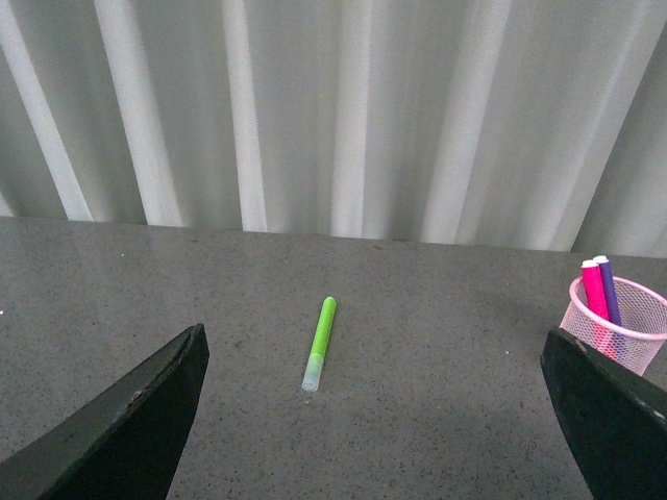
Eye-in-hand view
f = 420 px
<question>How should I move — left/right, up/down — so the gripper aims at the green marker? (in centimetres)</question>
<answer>2.7 centimetres to the left; 23.6 centimetres down.</answer>
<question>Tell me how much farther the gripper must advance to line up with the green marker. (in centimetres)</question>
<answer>22.4 centimetres.</answer>
